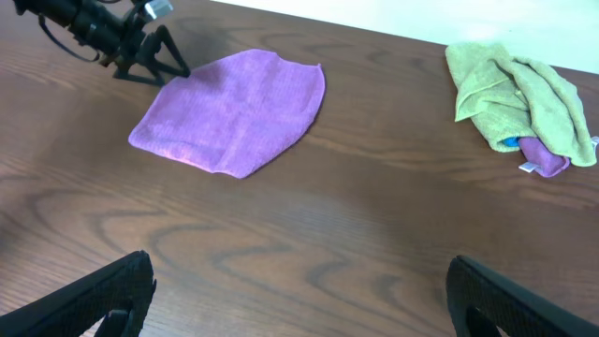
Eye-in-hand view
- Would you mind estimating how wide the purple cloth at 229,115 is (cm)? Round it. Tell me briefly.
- Something like 29 cm.
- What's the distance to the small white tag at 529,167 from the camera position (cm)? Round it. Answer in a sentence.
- The depth is 49 cm.
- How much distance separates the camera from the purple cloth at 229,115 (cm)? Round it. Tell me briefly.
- Depth: 55 cm.
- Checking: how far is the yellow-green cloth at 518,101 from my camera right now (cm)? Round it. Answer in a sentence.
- I'd say 50 cm.
